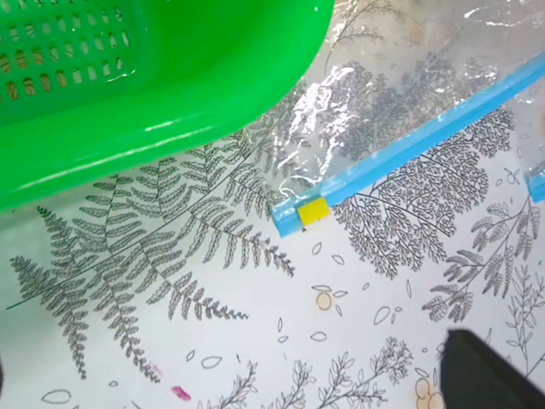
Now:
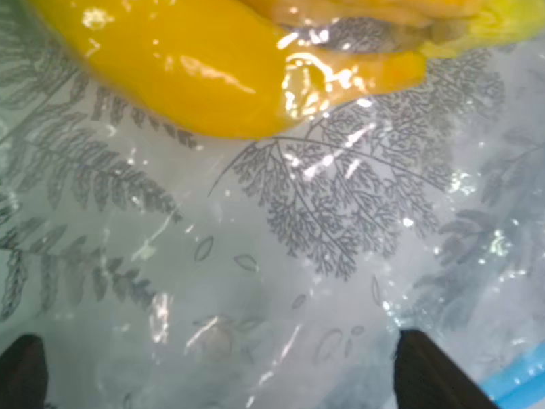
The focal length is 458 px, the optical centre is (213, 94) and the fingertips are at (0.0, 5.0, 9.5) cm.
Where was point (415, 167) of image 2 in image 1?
[432, 220]
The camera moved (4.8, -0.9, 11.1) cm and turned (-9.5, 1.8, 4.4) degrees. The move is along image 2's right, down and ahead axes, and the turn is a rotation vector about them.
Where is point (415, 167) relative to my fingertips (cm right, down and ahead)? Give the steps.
Match in image 1: (432, 220)
Lens distortion: small, but non-square pixels can throw off triangulation
Depth ≈ 14.5 cm
Right of the camera = (x - centre x) · depth / focal length = (415 - 213) · 14.5 / 458 = 6.4 cm
Down from the camera = (y - centre y) · depth / focal length = (167 - 94) · 14.5 / 458 = 2.3 cm
Offset = (right, down, depth) - fingertips = (6.4, 2.3, 14.5) - (0.0, 5.0, 9.5) = (6.4, -2.7, 5.0) cm
Between the fingers? no
